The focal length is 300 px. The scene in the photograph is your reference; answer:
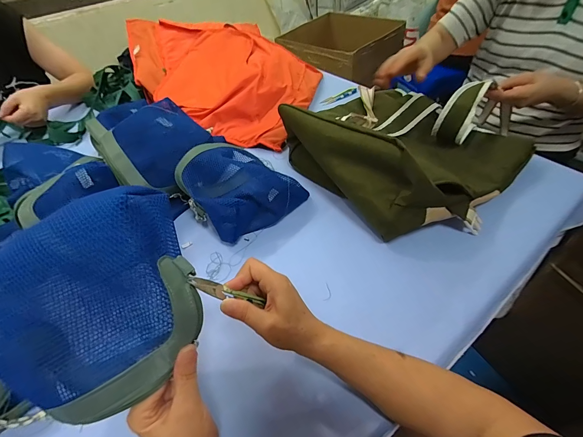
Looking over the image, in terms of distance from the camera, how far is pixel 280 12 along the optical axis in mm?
2221

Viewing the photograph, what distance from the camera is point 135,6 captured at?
1.733 metres

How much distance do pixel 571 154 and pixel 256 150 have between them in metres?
0.806

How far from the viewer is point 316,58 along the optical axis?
60.46 inches

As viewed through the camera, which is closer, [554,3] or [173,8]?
[554,3]

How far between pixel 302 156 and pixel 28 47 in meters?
1.004

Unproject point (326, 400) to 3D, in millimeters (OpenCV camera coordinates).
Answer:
(41, 216, 350)

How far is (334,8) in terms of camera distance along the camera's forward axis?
200.7cm

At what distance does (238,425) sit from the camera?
34.1 cm

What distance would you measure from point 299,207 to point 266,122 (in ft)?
0.971

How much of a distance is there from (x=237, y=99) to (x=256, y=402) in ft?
2.129

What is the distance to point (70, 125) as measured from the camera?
0.827 m

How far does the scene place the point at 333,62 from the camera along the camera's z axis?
1492 mm

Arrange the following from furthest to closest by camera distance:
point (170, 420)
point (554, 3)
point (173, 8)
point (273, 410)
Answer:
point (173, 8)
point (554, 3)
point (273, 410)
point (170, 420)

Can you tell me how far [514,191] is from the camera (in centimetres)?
54.2

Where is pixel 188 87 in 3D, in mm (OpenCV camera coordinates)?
(-283, -357, 807)

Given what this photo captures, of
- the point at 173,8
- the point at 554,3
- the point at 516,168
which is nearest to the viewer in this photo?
the point at 516,168

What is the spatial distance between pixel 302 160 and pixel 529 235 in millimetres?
435

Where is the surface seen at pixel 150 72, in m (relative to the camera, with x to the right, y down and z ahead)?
(-0.385, -0.400, 0.807)

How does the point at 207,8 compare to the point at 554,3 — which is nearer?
the point at 554,3

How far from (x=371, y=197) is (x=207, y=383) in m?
0.348

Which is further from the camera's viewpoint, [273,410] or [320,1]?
[320,1]

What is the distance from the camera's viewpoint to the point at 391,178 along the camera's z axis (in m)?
0.440
